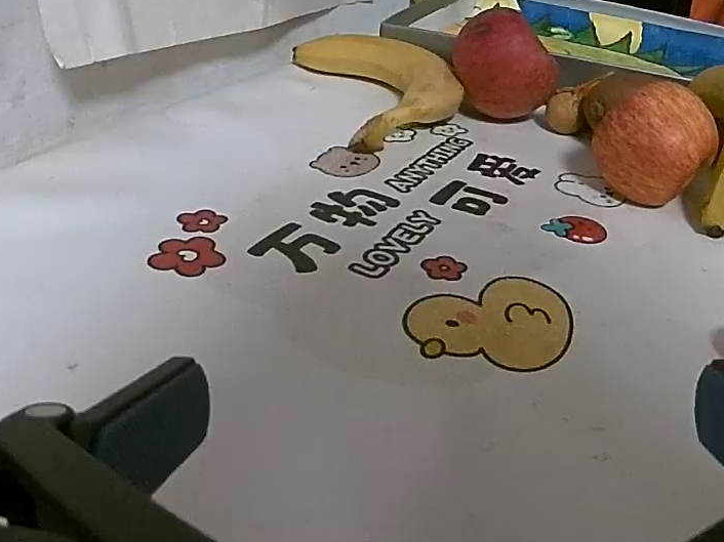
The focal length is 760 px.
### Of the two sideways gaps around the red apple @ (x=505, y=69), is the gap to the left border the smaller one?
no

### Suppose a camera move to centre the red apple is too small. Which side of centre will the red apple still be on, left or right?
right

